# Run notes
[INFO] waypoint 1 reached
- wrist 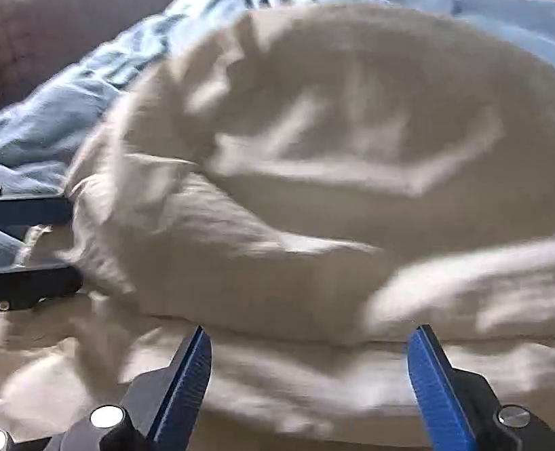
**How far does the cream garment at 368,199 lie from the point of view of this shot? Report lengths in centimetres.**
17.3 centimetres.

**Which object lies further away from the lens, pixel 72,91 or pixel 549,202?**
Pixel 72,91.

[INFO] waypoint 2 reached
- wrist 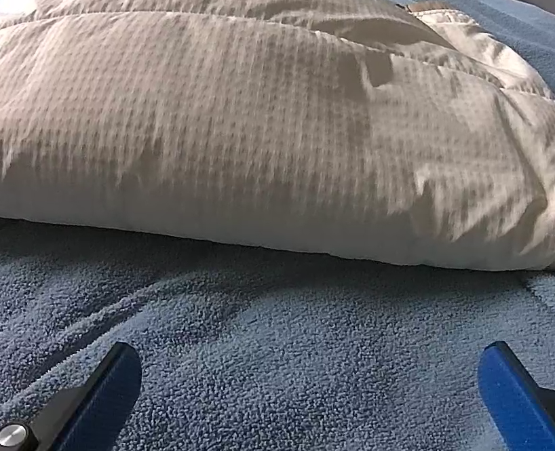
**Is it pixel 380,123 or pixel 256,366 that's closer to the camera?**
Pixel 256,366.

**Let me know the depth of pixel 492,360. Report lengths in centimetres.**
9.9 centimetres.

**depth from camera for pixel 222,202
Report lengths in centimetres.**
17.2 centimetres.

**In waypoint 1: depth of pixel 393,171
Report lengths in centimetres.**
17.6 centimetres.

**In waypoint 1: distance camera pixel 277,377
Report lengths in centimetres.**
14.9 centimetres.

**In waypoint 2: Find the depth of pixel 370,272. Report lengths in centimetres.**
20.1 centimetres.

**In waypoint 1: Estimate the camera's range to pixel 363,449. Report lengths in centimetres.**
15.5 centimetres.

